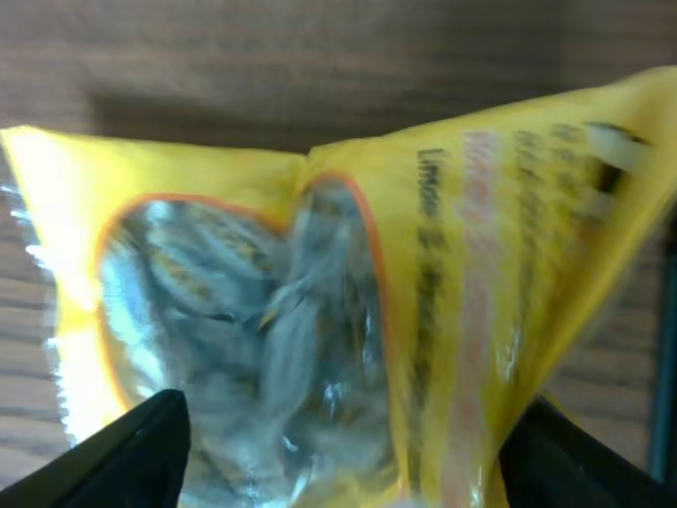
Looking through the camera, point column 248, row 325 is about 10.4 cm away.
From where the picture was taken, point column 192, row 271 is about 10.4 cm away.
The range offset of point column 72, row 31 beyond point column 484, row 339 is 3.8 cm.
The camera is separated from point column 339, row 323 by 9.8 cm.
